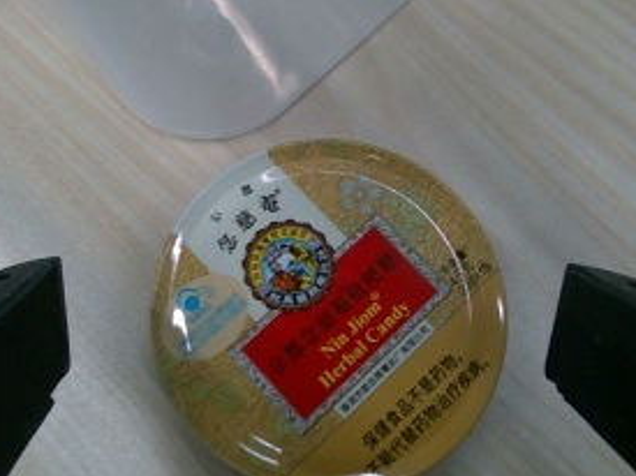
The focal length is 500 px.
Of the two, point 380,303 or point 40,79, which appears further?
point 40,79

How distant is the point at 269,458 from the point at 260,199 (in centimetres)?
5.0

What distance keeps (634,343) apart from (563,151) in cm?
7.4

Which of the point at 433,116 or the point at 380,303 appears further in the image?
the point at 433,116

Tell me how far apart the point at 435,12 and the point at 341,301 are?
0.09 m

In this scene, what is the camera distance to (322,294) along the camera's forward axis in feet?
0.33

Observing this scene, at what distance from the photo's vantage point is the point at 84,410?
113 mm

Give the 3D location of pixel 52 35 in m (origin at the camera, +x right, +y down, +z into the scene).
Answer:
(-0.072, -0.055, 0.128)

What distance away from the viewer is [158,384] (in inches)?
4.55

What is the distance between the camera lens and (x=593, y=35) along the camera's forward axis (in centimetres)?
14.4

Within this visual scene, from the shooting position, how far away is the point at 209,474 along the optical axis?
114 millimetres

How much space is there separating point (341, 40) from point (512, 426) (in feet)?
0.34

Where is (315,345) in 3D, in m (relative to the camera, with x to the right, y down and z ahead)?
(-0.001, 0.021, 0.098)

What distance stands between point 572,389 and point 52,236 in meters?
0.12

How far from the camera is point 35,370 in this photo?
71mm

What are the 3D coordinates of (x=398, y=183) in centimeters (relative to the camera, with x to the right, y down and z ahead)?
(1.6, -1.1, 10.5)

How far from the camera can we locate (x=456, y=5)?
0.14m

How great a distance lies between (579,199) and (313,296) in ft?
0.26

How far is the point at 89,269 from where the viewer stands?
11.8cm

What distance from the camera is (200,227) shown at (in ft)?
0.33

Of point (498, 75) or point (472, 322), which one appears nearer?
point (472, 322)
